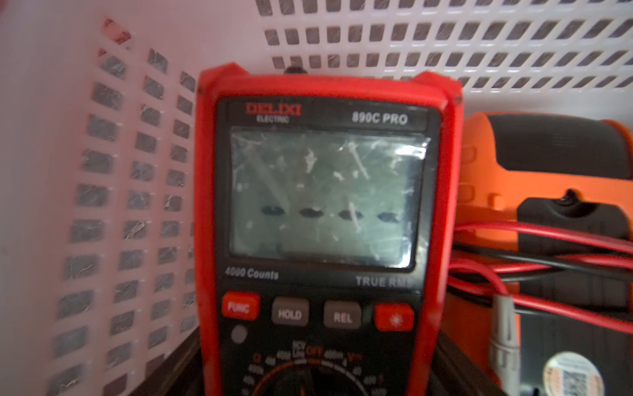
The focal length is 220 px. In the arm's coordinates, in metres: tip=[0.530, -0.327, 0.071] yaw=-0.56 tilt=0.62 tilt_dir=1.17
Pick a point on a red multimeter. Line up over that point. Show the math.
Red multimeter: pixel (318, 291)
Going straight down, the gripper lands at: (314, 322)
Offset right in the image ≈ 0.005 m
Offset up in the image ≈ 0.020 m
Image right, in the arm's axes = (cos(yaw), sin(yaw)) = (cos(-0.56), sin(-0.56)) = (0.847, -0.531)
Image up, in the arm's axes = (-sin(yaw), cos(yaw)) = (0.531, 0.847)
Move = offset right × image right + offset up × image up = 0.005 × (0.847, -0.531) + 0.020 × (0.531, 0.847) = (0.015, 0.014) m
New position = tip + move = (0.530, -0.327) + (0.015, 0.014) = (0.545, -0.313) m
Length of the move = √(0.015² + 0.014²) = 0.021 m
Lined up to begin with (within 0.02 m)? 0.021 ≥ 0.02, so no
